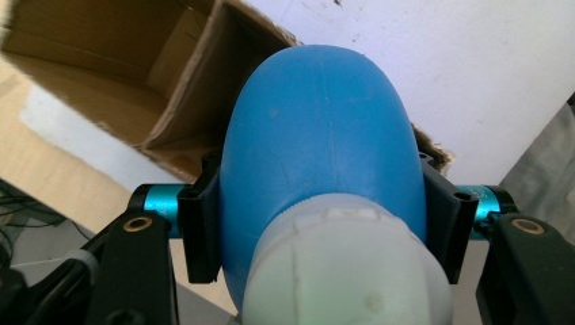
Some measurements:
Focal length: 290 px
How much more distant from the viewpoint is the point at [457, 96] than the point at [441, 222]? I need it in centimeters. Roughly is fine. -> About 22 centimeters.
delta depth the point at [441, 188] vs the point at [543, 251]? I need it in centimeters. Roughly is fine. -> About 2 centimeters.
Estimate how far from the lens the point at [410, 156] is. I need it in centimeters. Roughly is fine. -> About 9 centimeters.
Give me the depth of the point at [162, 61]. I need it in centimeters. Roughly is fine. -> About 31 centimeters.
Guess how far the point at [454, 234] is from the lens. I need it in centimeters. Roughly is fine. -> About 8 centimeters.
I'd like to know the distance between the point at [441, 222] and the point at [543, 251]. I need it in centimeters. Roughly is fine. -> About 2 centimeters.
